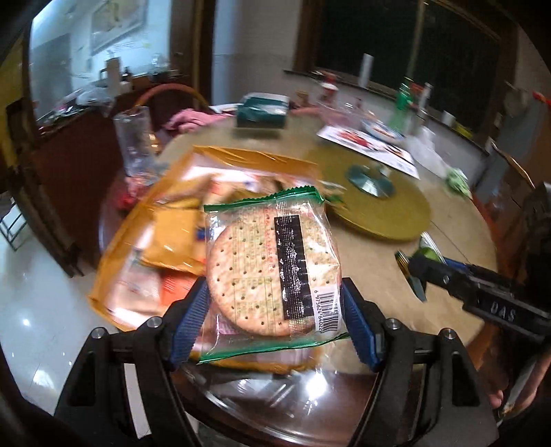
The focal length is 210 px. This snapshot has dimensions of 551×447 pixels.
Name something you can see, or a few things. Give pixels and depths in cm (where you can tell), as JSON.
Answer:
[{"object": "clear-wrapped cracker packet", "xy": [270, 271]}, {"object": "orange snack box", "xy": [114, 254], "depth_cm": 18.4}]

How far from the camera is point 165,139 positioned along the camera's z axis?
541 mm

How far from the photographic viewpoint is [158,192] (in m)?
0.264

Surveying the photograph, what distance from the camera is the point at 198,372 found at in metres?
0.172

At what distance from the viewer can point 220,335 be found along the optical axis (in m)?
0.101

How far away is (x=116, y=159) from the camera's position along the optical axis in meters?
0.930

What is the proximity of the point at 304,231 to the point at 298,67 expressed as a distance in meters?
1.777

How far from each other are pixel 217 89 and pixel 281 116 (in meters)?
1.618

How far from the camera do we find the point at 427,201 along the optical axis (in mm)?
420

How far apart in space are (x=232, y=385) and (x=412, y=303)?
270mm

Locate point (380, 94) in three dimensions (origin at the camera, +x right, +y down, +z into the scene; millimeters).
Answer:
(826, -1028, 1237)

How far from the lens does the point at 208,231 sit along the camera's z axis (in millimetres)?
124

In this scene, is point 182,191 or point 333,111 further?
point 333,111

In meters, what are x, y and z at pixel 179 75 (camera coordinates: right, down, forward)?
(-0.707, -1.147, 1.175)

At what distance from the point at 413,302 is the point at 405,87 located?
3.000 feet

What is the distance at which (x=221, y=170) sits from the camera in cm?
36.3

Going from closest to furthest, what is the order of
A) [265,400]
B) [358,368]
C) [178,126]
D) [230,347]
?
[230,347] → [265,400] → [358,368] → [178,126]

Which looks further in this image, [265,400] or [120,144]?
[120,144]
